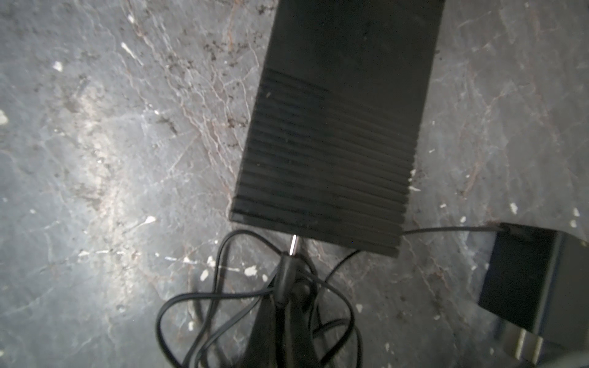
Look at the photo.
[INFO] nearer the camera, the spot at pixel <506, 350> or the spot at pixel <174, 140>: The spot at pixel <174, 140>.
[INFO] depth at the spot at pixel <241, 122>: 96 mm.
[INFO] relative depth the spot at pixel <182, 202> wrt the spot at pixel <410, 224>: -22 mm.
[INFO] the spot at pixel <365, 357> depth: 107 mm.
